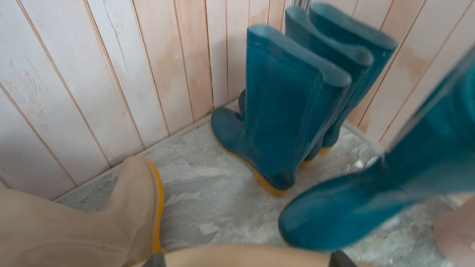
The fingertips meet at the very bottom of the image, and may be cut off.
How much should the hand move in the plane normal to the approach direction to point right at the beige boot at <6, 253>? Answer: Left by 22.1 centimetres, down by 11.0 centimetres.
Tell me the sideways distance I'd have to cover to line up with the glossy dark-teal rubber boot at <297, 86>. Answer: Right by 6.8 centimetres.
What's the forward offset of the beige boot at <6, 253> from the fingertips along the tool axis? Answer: 8.6 centimetres.
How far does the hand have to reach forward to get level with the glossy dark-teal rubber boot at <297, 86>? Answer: 25.1 centimetres.
